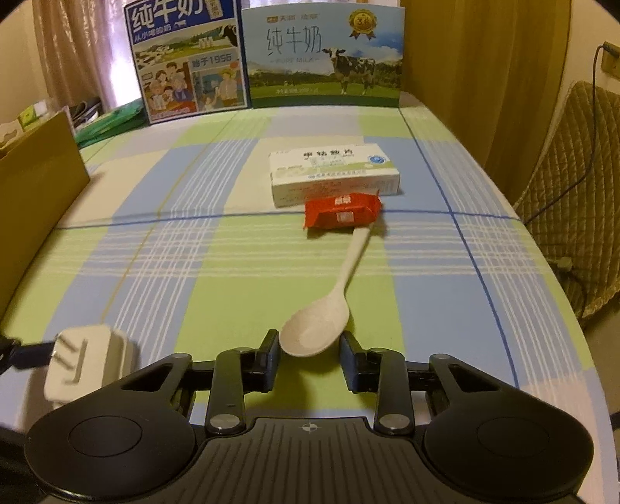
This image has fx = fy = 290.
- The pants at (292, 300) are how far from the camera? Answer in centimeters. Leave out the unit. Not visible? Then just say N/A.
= N/A
- Which of the two, the spot at (93, 107) or the spot at (510, 347), is further from the camera?
= spot at (93, 107)
- Locate the red packet with one point. Not visible? Then just say N/A.
= (342, 212)
- Does this frame include the pill box? (yes/no)
= Yes
- At which pixel can you see a white spoon, and how far away, in centimeters? Not visible? Then just say N/A.
= (329, 310), 17.5 centimetres
